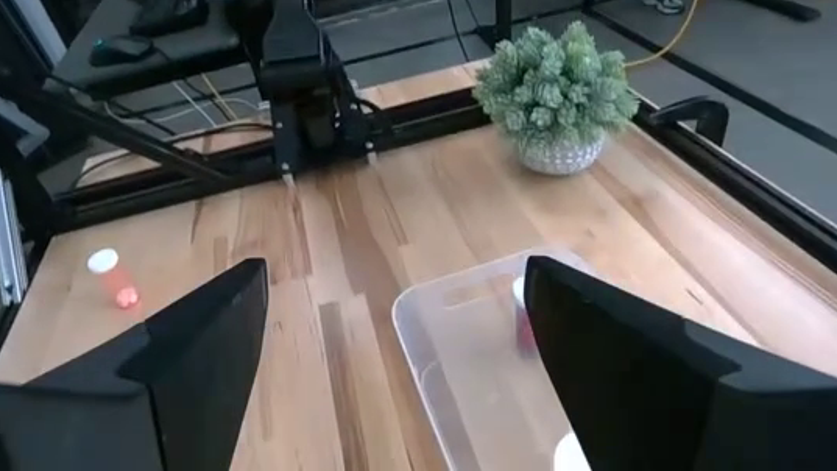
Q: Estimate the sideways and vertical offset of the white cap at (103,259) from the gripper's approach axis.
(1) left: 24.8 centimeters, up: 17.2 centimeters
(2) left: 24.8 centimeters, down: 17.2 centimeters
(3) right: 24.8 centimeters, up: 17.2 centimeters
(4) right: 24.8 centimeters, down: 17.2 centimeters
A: 2
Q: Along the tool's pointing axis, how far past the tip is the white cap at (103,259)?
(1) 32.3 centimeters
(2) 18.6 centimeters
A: 1
